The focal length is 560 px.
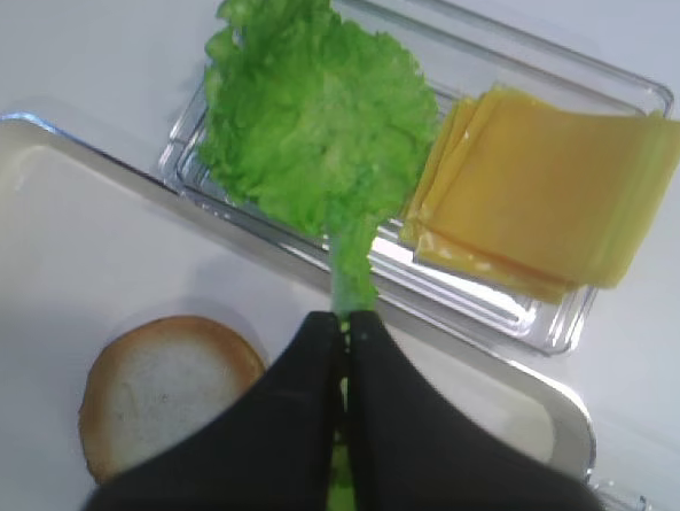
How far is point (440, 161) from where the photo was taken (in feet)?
0.919

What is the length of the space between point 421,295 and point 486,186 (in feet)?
0.204

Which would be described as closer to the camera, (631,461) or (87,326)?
(631,461)

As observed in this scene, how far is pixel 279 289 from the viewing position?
0.307 meters

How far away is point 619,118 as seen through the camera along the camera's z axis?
0.248 m

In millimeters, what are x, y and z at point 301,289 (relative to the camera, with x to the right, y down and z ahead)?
(-21, 19, 307)

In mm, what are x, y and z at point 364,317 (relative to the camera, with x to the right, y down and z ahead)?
(5, 13, 115)

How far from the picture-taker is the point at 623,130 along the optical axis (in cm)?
24.5

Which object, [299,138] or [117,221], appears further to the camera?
[117,221]

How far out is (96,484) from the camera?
278 millimetres

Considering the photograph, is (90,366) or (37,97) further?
(37,97)

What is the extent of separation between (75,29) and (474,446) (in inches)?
14.37

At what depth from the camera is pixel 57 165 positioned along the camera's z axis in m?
0.328

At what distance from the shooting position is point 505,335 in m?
0.278

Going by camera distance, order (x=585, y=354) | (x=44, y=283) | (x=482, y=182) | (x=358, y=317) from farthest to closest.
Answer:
1. (x=44, y=283)
2. (x=585, y=354)
3. (x=482, y=182)
4. (x=358, y=317)

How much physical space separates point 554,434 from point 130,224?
25.3cm

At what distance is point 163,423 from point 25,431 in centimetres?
8.3

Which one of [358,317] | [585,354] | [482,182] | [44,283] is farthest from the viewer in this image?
[44,283]

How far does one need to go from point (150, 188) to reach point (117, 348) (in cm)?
8.6

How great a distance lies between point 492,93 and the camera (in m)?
0.283

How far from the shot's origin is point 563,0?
0.326m

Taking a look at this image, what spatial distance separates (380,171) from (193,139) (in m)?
0.093

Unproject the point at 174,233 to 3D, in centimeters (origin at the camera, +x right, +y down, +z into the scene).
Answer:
(-9.3, -1.2, 31.6)
